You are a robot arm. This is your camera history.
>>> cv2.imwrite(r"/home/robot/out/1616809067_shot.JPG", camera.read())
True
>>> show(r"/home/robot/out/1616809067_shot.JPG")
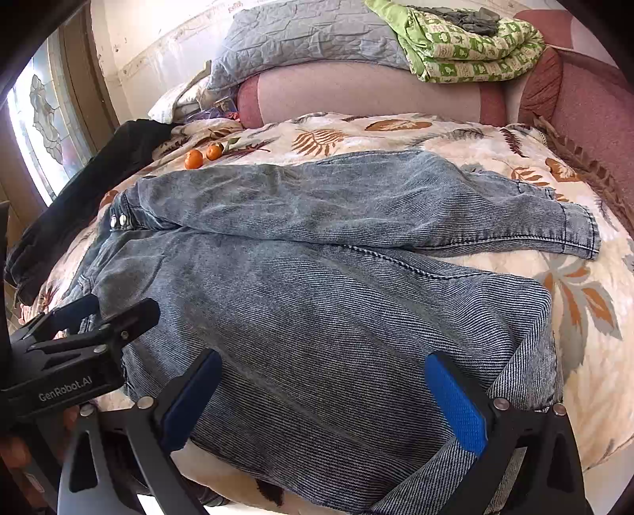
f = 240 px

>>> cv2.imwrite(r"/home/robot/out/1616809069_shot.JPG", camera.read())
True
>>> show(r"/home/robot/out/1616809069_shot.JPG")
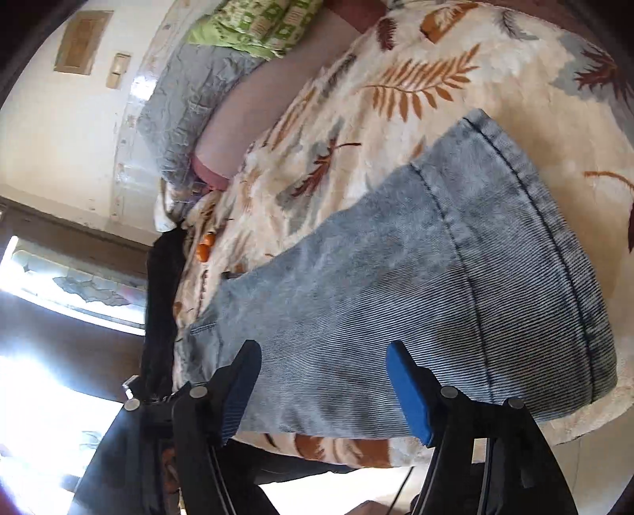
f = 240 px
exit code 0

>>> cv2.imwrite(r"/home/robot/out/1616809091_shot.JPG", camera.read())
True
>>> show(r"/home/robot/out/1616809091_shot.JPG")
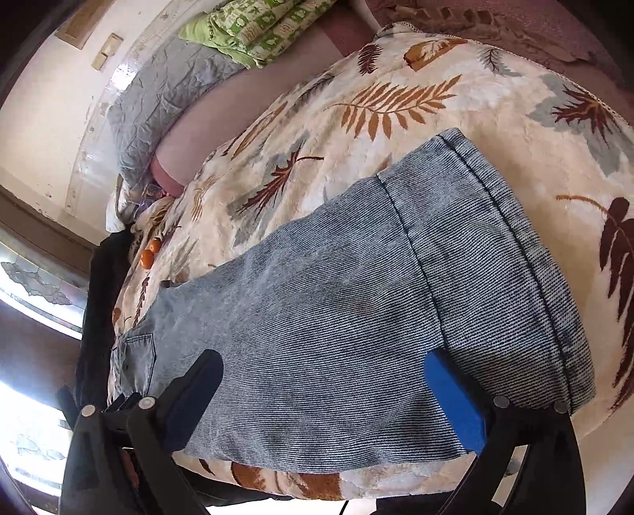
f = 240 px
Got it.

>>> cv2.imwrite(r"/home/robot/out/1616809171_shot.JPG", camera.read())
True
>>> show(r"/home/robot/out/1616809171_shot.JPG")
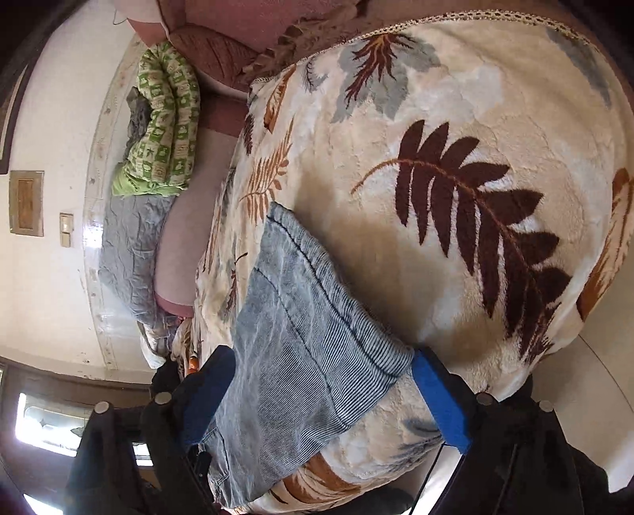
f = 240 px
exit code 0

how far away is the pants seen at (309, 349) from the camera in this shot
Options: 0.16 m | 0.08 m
0.16 m
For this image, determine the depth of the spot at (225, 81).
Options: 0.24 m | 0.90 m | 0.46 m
0.46 m
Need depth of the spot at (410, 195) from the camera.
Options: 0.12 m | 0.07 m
0.12 m
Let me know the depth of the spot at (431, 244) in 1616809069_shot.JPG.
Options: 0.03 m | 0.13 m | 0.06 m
0.13 m
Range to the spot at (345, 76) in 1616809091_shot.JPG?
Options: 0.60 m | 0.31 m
0.31 m
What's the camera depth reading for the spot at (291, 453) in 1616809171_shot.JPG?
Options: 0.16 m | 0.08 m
0.16 m
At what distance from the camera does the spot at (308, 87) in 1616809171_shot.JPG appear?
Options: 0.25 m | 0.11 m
0.25 m
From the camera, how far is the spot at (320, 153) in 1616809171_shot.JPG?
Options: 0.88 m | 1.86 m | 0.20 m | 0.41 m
0.20 m
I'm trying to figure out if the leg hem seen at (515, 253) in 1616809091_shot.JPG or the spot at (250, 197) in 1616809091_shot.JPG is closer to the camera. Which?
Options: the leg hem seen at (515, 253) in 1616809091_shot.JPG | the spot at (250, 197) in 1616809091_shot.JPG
the leg hem seen at (515, 253) in 1616809091_shot.JPG
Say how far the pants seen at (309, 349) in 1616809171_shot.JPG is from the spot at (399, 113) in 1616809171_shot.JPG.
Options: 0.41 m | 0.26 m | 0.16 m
0.16 m
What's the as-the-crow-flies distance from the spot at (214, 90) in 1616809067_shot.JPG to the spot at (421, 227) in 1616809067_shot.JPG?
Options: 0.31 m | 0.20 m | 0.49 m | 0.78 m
0.78 m
